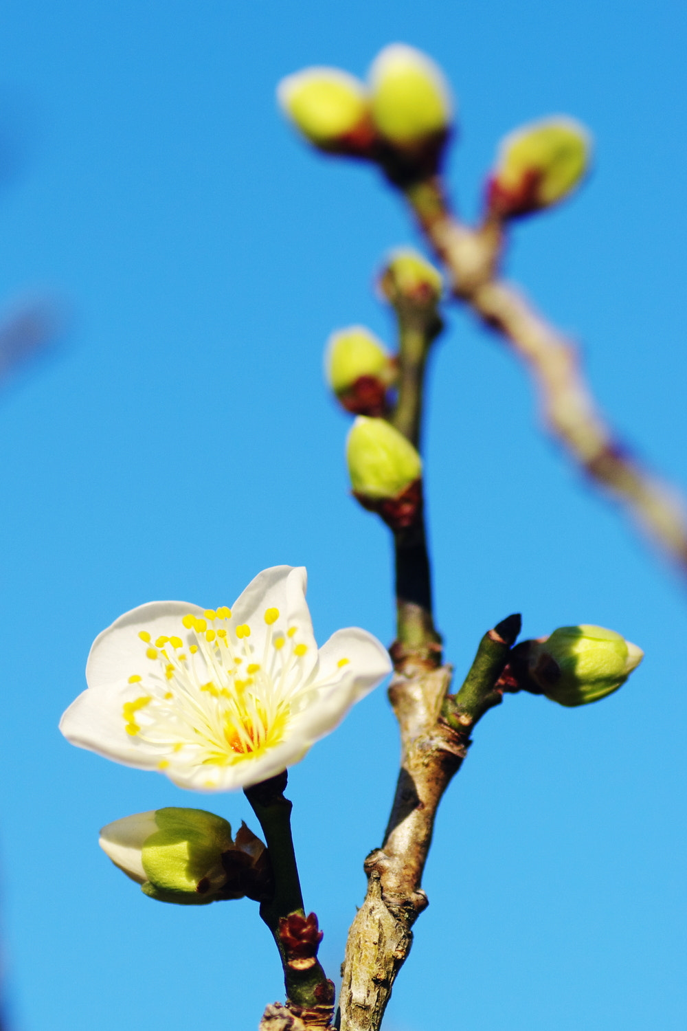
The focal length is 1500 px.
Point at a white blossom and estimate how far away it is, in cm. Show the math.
Location: (220, 686)
Endpoints: (63, 717), (387, 653)
Span in pixels = sqrt((387 - 63)**2 + (717 - 653)**2) = 330 px
Real span ~ 2.5 cm
Depth = focal length * real span / span in pixels = 1500 * 2.5 / 330 = 11.4 cm
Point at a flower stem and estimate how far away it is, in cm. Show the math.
Location: (288, 902)
Endpoints: (265, 781), (312, 1024)
Span in pixels = sqrt((312 - 265)**2 + (1024 - 781)**2) = 248 px
Real span ~ 1.7 cm
Depth = focal length * real span / span in pixels = 1500 * 1.7 / 248 = 10.3 cm
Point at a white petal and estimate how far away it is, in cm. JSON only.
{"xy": [128, 643], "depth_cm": 11.3}
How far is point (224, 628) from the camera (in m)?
0.11
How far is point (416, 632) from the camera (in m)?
0.11
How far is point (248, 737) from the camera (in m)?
0.11
